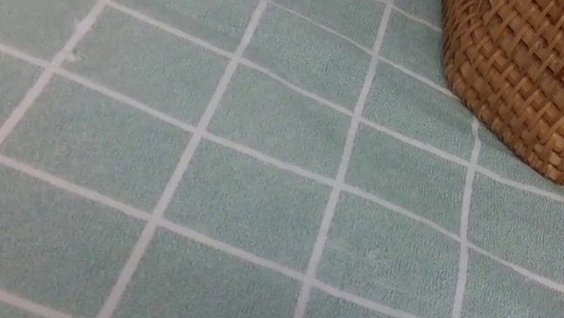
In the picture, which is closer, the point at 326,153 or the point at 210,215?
the point at 210,215

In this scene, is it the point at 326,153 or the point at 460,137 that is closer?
the point at 326,153

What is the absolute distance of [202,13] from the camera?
30.7 centimetres

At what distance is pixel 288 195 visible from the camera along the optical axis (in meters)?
0.258

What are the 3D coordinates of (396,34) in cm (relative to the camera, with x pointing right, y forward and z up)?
(4.9, 34.0, 5.3)

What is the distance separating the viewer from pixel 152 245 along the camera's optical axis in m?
0.230

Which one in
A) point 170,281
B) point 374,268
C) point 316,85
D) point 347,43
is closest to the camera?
point 170,281

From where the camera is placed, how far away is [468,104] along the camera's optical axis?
32.0 centimetres

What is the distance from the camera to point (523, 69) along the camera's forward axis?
0.296 m

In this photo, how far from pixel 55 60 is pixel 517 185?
0.170 meters

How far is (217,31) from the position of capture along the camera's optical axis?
0.303 m

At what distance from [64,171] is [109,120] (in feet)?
0.084

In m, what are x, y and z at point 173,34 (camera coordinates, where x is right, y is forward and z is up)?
(-0.038, 0.294, 0.044)

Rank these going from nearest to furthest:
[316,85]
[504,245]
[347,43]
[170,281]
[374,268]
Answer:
[170,281], [374,268], [504,245], [316,85], [347,43]

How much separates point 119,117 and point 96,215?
0.131 feet

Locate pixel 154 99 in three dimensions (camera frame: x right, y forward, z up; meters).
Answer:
(-0.042, 0.269, 0.019)

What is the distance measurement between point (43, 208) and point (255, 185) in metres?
0.064

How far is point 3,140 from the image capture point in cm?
23.9

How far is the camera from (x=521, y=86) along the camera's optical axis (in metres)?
0.298

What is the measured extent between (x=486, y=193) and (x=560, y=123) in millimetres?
38

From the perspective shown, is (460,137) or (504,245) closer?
(504,245)

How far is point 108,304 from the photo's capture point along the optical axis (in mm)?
214
